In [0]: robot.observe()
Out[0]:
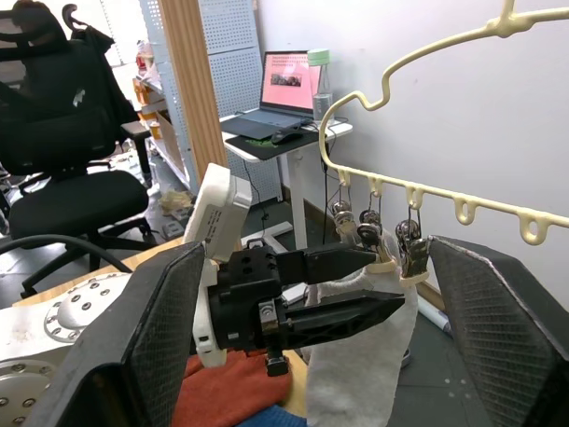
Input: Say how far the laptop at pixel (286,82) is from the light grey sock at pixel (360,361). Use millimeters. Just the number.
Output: 1262
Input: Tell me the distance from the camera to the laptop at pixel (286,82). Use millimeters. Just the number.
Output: 1413
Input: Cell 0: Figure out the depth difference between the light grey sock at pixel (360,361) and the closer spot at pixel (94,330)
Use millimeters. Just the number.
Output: 265
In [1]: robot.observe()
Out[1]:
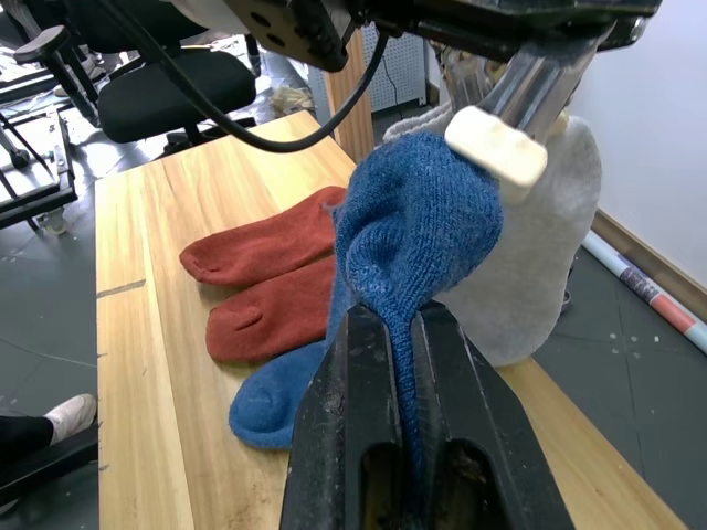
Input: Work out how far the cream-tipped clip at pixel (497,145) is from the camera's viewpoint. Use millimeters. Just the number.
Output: 102
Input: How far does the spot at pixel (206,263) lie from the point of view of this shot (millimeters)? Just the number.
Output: 379
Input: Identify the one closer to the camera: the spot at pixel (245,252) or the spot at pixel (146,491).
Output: spot at pixel (146,491)
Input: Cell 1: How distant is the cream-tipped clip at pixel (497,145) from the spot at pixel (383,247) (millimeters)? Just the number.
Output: 38
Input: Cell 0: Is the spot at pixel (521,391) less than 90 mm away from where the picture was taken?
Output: yes
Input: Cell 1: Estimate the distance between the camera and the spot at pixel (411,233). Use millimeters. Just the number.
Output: 91
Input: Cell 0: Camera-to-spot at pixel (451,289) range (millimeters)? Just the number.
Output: 96
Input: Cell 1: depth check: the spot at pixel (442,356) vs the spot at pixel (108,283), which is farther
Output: spot at pixel (108,283)
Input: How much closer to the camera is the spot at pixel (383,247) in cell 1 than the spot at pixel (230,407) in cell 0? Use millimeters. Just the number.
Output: 285
